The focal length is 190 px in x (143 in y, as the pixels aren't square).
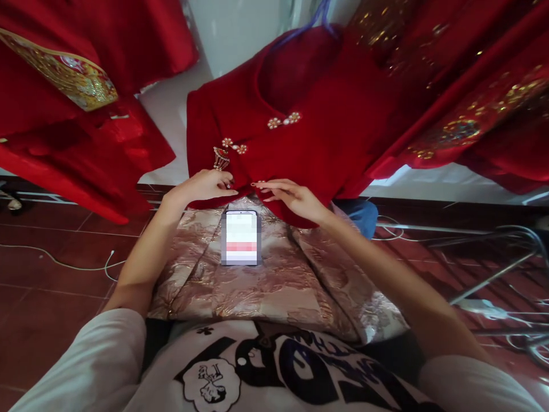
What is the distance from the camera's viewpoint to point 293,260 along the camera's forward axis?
35.8 cm

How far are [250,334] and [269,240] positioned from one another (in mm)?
237

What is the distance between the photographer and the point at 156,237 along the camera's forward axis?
0.867 feet

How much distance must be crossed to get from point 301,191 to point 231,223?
47.5 centimetres

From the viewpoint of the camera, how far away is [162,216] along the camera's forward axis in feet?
0.890

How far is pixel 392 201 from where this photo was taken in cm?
131.5

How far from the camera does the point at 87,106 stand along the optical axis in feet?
1.065

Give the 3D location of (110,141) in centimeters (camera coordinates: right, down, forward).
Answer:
(-54.1, -28.8, 53.6)

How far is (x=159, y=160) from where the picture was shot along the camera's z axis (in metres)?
0.753

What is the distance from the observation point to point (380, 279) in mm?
311

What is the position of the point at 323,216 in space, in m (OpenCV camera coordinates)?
(0.078, 0.024, 0.330)

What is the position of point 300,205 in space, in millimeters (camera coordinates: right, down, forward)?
(42, 0, 326)

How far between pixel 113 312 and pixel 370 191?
1.243 m

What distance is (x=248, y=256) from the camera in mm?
388

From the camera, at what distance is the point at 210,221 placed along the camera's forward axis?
0.422 meters

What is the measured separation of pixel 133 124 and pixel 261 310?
79.9cm

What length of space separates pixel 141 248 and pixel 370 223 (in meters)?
0.560

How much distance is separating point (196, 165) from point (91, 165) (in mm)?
386
